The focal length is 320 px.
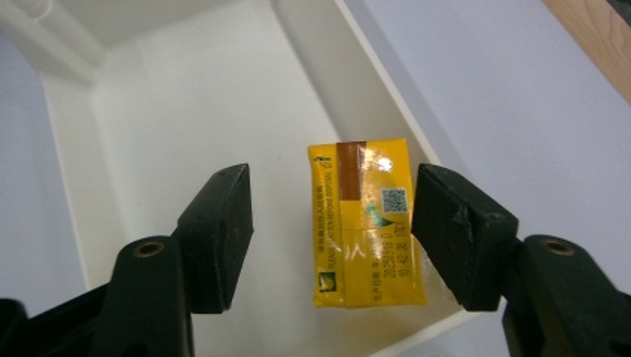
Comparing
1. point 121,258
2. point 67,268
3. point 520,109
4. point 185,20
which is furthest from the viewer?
point 185,20

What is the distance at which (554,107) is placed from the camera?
0.25 m

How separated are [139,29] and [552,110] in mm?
341

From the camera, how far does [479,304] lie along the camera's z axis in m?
0.08

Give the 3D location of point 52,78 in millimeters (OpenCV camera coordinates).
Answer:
(-197, -75, 241)

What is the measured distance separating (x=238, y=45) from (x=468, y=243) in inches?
10.11

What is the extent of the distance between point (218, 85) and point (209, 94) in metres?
0.01

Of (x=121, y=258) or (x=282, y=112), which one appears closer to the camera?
(x=121, y=258)

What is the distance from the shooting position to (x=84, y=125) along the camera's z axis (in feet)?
0.81

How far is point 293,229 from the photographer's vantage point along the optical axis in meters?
0.23

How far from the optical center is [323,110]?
9.96 inches

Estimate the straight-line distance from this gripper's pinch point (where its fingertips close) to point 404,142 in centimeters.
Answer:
3.9

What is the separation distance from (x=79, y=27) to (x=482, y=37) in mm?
322

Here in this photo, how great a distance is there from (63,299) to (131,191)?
3.32 inches

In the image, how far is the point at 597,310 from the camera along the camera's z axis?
0.171 feet

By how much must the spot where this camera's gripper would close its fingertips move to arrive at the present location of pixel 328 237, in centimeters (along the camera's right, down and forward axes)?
(-0.4, 1.5, 0.7)

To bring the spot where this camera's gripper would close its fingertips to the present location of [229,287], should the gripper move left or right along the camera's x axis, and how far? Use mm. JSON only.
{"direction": "left", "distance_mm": 29}

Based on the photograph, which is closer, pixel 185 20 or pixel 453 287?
pixel 453 287

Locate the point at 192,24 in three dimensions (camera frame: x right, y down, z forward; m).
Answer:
(-0.107, -0.134, 0.281)

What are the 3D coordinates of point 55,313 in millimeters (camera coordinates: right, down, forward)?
(-50, 26, 62)

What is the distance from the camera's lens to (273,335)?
0.21 metres

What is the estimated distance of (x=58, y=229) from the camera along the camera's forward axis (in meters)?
0.23

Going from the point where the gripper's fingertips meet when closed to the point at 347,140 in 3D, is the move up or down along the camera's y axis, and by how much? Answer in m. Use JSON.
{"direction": "up", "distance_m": 0.035}

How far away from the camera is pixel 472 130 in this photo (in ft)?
0.81

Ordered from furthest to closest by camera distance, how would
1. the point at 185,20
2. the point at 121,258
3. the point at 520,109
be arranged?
the point at 185,20 > the point at 520,109 > the point at 121,258

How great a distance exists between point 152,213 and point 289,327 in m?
0.13
